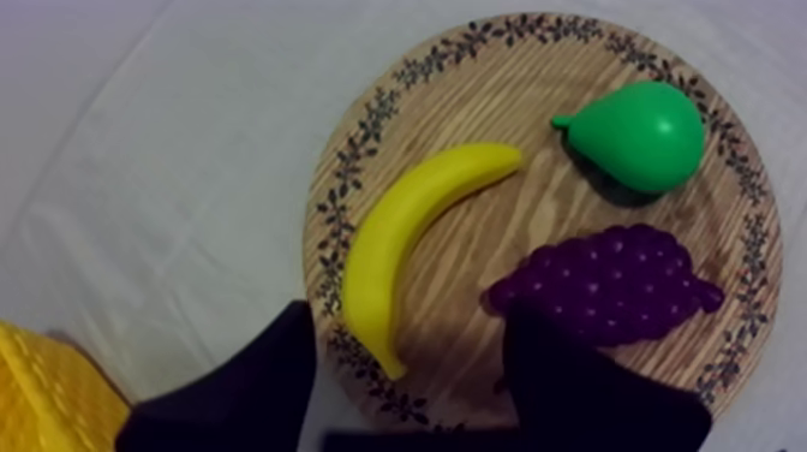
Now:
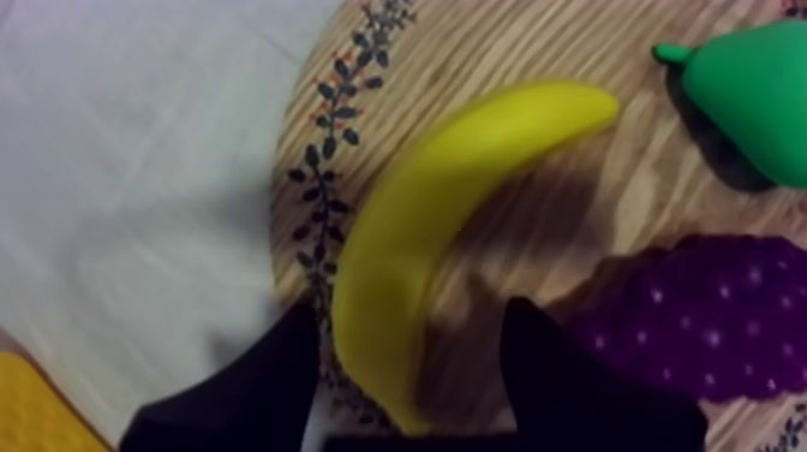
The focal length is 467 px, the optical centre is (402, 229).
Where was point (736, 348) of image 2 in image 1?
[608, 291]
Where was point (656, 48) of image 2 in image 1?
[552, 120]
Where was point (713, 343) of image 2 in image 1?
[590, 289]
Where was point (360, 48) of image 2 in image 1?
[364, 131]
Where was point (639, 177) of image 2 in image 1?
[544, 203]
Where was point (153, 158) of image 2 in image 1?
[221, 201]
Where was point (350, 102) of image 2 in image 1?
[357, 163]
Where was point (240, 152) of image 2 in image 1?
[284, 197]
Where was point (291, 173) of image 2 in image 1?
[318, 206]
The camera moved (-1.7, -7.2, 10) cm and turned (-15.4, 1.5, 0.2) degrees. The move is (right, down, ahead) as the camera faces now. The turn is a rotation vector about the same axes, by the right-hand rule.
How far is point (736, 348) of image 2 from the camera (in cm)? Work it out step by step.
Same point in image 1: (608, 291)
Lens distortion: too large to triangulate
Depth ≈ 13.2 cm
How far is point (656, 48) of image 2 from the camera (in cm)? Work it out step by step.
Same point in image 1: (552, 120)
Lens distortion: too large to triangulate
Depth ≈ 17.2 cm
